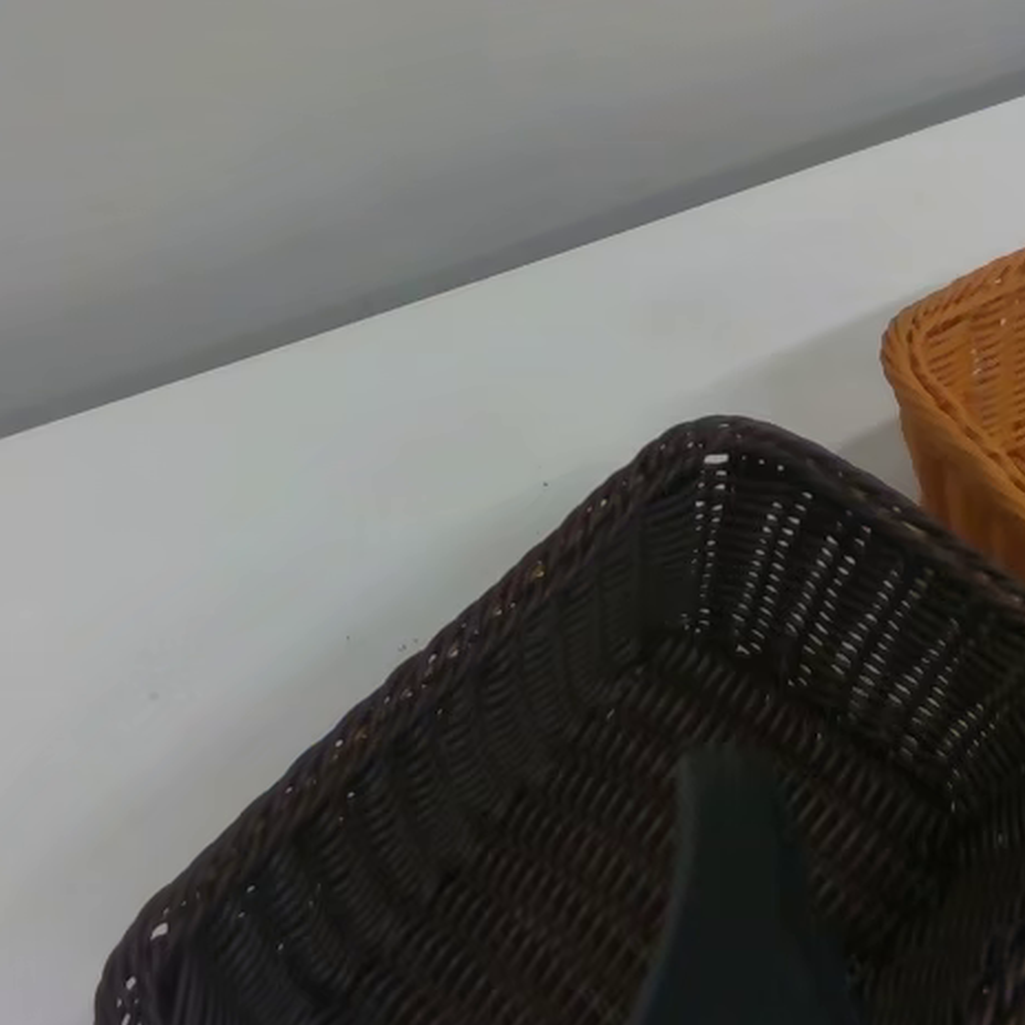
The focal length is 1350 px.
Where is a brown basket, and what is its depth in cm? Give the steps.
Position in the image: (447, 884)
Opposite edges: (641, 453), (641, 984)
Size in pixels = 984 - 453 = 531 px
Actual size ≈ 18.4 cm
Distance = focal length · actual size / size in pixels = 1350 · 18.4 / 531 = 46.8 cm
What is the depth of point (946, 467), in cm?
53.8
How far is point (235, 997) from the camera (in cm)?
41.4
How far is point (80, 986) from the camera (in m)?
0.48
